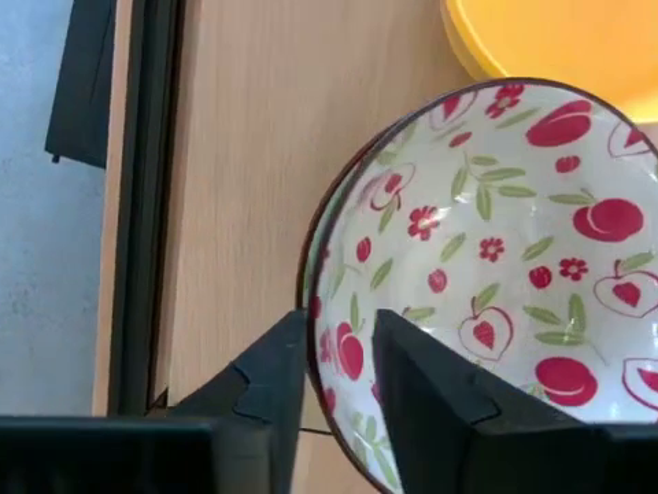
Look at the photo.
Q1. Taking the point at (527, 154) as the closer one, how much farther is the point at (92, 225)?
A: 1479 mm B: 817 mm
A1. B

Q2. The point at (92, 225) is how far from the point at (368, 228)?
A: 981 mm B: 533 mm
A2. A

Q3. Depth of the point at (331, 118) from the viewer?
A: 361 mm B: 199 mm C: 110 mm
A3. B

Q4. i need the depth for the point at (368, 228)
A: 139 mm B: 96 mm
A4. A

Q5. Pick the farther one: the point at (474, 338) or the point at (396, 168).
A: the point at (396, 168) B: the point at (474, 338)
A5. B

